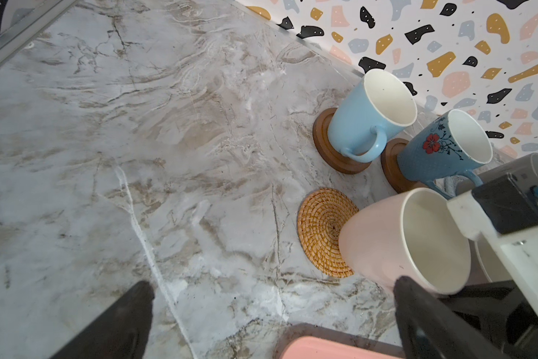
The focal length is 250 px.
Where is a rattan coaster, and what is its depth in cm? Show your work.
Pixel: (320, 228)
Endpoints: (323, 272), (330, 188)
Span in pixels = sqrt((330 - 323)**2 + (272 - 188)**2) = 84 px
True span ~ 10.3 cm
Distance from the camera = focal length * true span / span in pixels = 250 * 10.3 / 84 = 30.7 cm
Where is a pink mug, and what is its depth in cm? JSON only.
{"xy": [373, 247], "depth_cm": 21.9}
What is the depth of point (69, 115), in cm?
26.7
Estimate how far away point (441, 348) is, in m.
0.068
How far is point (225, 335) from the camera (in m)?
0.236
